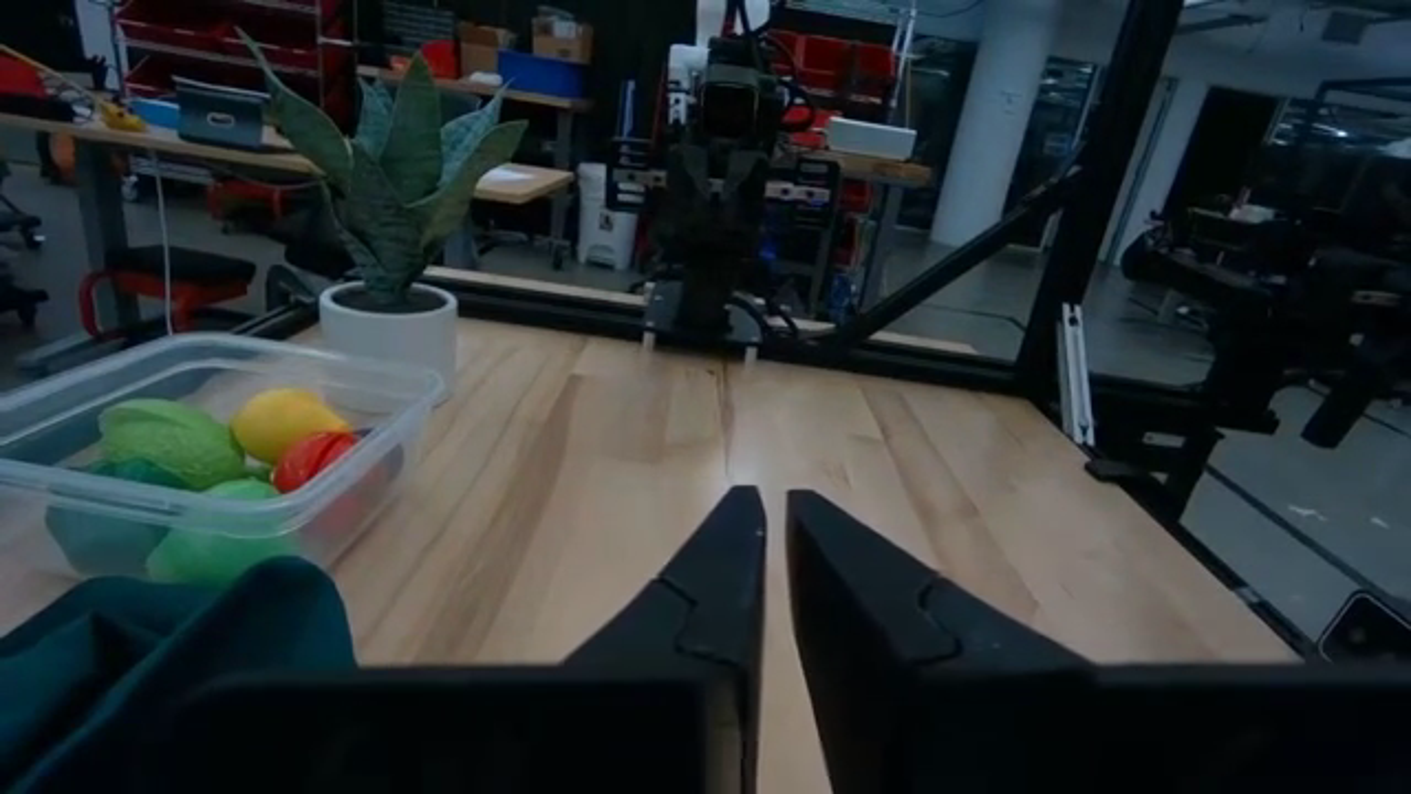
In a selfie-style mirrored version of this photo, is the bright green toy produce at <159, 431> on the right side?
yes
If a printed copy of the photo were rotated by 180 degrees twice, where would the dark green cloth at <128, 642> be, right or left?
left
